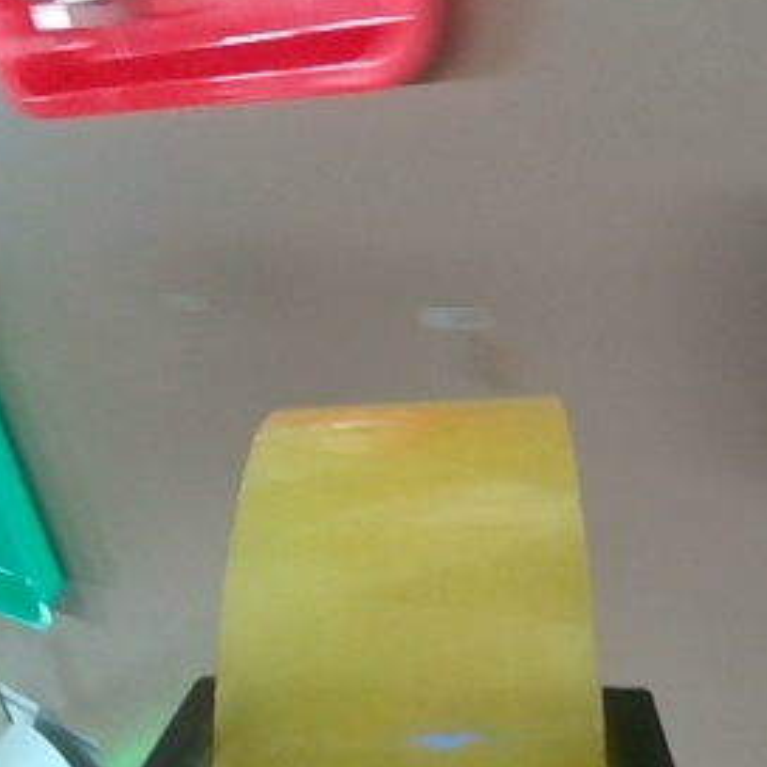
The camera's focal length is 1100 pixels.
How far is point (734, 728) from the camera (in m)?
0.514
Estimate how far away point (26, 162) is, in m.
0.696
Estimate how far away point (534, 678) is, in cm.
13.7
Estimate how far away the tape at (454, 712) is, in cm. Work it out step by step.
Actual span ~ 4.8 cm
Edge pixels: (217, 723), (598, 706)
Span in the image = sqrt((598 - 217)**2 + (723 - 706)**2) = 381 px
Depth = focal length * actual span / span in the image = 1100 * 4.8 / 381 = 13.9 cm
